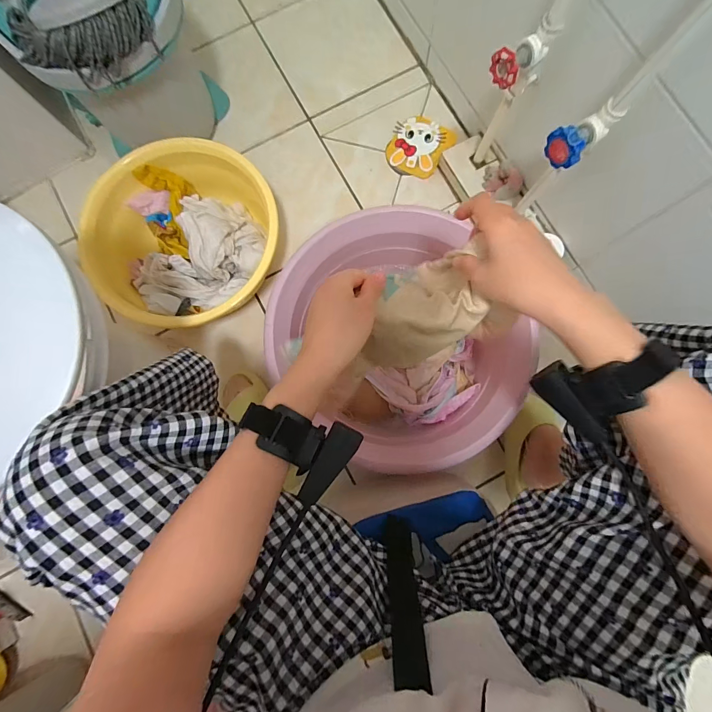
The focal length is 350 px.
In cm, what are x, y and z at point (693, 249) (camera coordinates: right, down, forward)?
(49.3, -15.6, 51.6)

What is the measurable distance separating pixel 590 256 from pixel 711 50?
1.148 feet

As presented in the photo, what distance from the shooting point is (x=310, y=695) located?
0.312 metres

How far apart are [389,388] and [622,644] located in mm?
457

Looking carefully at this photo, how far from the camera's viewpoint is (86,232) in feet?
2.170

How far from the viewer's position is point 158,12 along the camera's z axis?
57.2cm

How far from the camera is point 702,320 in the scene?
54.4 centimetres

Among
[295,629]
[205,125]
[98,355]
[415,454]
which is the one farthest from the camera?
[205,125]

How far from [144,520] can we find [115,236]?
663 mm

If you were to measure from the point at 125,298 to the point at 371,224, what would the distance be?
512 millimetres

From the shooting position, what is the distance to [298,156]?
32.58 inches

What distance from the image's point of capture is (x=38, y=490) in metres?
0.227

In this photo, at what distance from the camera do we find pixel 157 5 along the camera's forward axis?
57.7cm

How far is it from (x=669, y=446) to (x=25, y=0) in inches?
38.63

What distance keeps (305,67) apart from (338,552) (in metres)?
1.078

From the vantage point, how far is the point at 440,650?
12.53 inches

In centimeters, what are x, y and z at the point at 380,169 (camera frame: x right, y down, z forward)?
(5.8, -44.5, 84.1)

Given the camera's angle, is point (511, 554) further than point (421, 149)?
No

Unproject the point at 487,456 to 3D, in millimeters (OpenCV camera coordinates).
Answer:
(270, 206, 722)

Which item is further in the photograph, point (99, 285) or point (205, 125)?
point (205, 125)

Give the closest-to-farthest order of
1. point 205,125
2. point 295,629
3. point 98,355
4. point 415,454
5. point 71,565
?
point 71,565, point 295,629, point 98,355, point 415,454, point 205,125

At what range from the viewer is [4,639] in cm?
67.1

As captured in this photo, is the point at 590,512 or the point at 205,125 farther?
the point at 205,125
